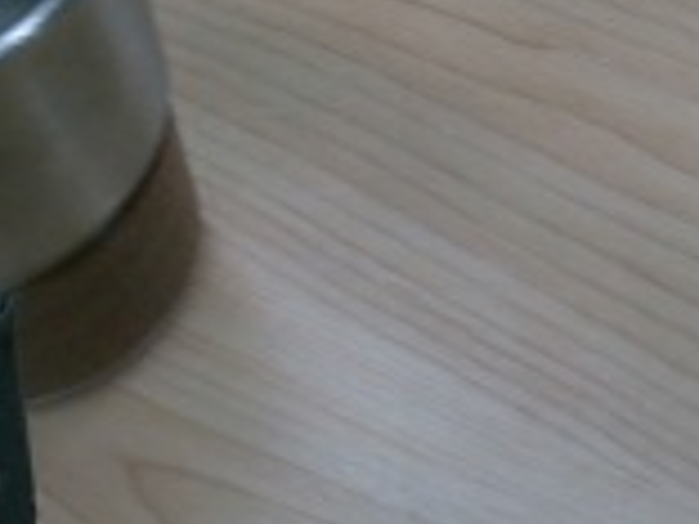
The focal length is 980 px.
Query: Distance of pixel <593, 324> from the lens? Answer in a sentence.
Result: I'd estimate 183 mm.
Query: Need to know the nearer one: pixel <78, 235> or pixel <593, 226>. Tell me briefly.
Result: Pixel <78, 235>, by the look of it.
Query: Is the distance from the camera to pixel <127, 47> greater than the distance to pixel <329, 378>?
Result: No.
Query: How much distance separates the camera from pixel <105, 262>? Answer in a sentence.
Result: It's roughly 154 mm from the lens.
